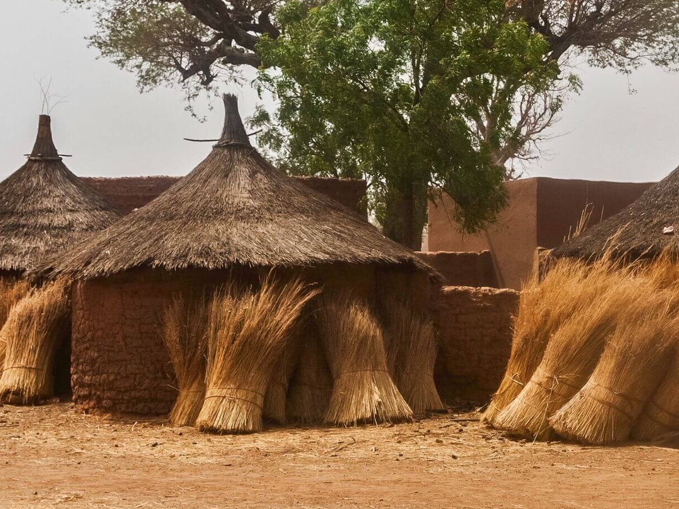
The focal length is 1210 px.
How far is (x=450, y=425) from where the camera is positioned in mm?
7887

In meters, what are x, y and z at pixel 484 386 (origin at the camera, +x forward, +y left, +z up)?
(9.13, -1.10, -1.00)

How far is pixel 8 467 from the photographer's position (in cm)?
664

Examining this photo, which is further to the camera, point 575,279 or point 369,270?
point 369,270

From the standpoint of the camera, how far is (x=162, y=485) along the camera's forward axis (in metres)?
5.91

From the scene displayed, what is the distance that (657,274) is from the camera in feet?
24.0

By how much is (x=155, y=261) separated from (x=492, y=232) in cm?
897

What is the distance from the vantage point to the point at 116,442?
24.9 ft

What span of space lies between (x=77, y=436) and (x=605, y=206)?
32.3ft

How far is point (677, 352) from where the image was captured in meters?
6.82

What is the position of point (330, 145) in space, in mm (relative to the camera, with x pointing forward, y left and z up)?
(14202, 107, 1271)

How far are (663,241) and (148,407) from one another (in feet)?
18.4

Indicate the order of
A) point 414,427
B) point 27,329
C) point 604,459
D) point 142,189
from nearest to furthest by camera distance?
1. point 604,459
2. point 414,427
3. point 27,329
4. point 142,189

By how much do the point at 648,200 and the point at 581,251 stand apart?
93cm

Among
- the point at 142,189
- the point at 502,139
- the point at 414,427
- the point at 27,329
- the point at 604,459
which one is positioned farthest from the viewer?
the point at 502,139

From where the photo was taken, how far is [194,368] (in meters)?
8.14

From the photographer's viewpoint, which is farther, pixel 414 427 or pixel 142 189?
pixel 142 189

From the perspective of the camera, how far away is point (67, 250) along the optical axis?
9.66 meters

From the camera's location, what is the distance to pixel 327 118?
1370 centimetres

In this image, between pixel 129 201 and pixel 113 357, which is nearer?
pixel 113 357

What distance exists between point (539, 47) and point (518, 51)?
56 cm

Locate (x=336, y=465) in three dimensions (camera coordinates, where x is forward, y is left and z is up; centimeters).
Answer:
(652, 2, -113)

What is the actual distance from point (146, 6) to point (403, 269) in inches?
486
